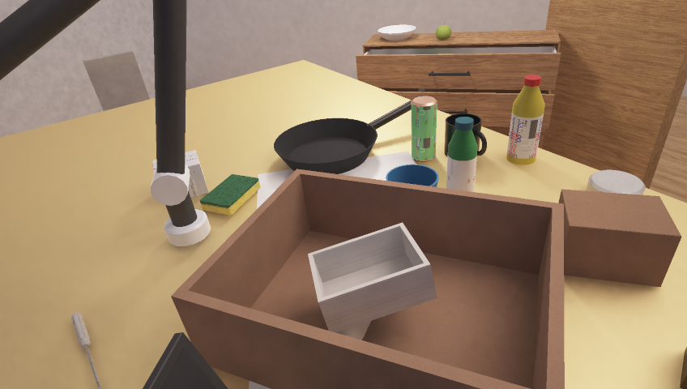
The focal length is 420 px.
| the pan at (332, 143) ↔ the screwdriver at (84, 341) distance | 66 centimeters |
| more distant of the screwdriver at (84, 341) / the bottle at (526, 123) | The bottle |
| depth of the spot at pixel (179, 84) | 63 centimeters |
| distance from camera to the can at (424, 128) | 88 centimeters |
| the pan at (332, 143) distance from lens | 105 centimeters |
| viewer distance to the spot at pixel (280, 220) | 65 centimeters |
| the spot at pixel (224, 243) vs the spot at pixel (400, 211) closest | The spot at pixel (224, 243) |
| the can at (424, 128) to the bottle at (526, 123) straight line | 20 centimeters |
